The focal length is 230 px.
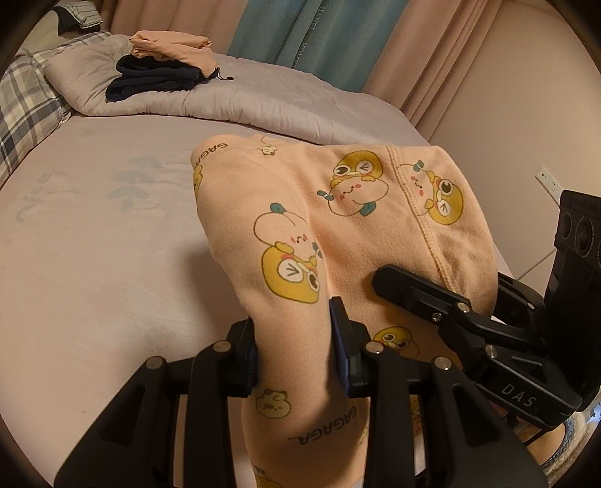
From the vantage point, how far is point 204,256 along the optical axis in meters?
0.26

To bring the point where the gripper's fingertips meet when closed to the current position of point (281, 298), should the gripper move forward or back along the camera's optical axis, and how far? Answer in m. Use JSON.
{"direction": "back", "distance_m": 0.043}

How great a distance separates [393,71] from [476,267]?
1621 mm

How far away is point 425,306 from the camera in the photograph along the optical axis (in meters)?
0.10

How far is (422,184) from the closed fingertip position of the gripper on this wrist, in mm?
111

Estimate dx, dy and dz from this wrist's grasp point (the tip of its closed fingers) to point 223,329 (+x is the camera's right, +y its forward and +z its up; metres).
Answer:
(-0.080, 0.088, -0.051)

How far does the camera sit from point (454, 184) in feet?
0.43

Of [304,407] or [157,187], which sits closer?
[304,407]

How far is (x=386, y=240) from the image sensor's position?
125 mm

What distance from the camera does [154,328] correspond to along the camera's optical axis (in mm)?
187

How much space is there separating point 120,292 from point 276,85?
0.83 m

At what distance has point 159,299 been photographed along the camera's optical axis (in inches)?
8.15

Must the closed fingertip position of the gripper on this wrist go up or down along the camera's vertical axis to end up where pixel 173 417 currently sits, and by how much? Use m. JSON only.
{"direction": "down", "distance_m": 0.020}

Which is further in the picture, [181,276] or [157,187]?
[157,187]

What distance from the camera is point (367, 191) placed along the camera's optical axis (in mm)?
139

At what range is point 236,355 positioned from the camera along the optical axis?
73 millimetres

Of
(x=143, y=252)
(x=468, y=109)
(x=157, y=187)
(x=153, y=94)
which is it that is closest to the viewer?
(x=143, y=252)

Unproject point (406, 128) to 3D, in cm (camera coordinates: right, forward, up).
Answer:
(55.8, 101.1, 62.7)

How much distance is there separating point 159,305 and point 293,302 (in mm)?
191

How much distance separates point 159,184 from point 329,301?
32.9 centimetres

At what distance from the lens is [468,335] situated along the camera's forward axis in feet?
0.26

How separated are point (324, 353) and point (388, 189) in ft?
0.35

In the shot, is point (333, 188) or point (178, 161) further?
point (178, 161)

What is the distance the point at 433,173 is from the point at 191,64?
22.75 inches

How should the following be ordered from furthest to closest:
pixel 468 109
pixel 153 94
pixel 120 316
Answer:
pixel 468 109 > pixel 153 94 > pixel 120 316

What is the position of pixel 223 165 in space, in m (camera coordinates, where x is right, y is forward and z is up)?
(-0.047, 0.126, 0.048)

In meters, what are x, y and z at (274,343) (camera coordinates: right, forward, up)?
(-0.010, 0.081, -0.036)
